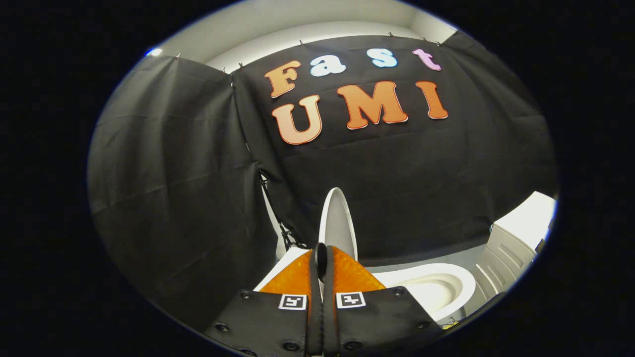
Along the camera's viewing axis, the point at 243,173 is 39.5 in out.
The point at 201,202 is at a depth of 27.3 in.
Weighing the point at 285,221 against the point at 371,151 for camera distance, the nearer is the point at 371,151.
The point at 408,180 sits 36.1 in from the camera.
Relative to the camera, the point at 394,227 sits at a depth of 41.0 in.
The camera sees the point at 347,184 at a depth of 40.6 in.
